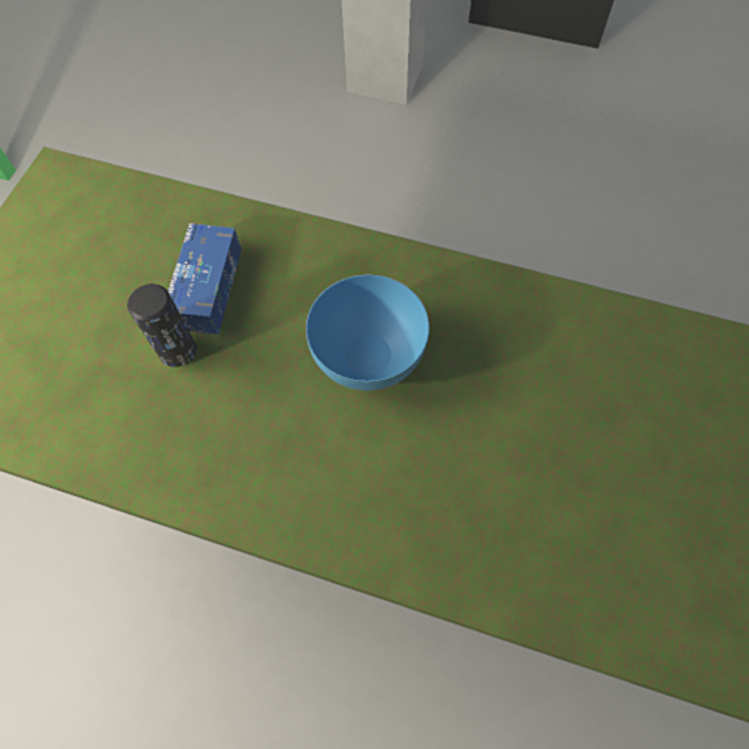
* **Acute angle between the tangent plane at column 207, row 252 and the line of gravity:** 90 degrees
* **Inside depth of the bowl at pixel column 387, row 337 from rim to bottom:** 0.08 m
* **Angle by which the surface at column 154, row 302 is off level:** 0 degrees
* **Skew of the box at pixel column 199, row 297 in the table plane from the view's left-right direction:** 82 degrees
